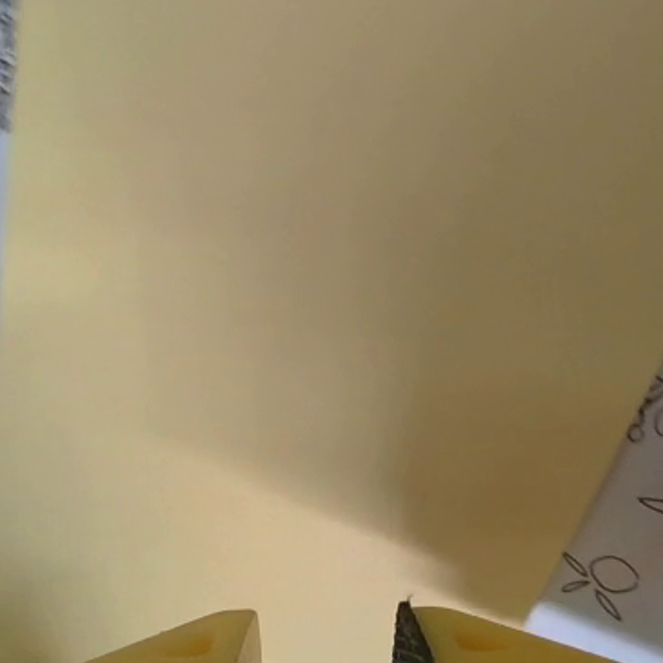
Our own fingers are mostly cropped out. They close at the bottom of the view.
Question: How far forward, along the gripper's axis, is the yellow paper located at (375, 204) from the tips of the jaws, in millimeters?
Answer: 21 mm.

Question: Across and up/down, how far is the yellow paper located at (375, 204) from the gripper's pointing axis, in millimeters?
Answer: Right: 5 mm, up: 52 mm.

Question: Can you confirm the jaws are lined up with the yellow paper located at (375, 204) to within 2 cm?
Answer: no

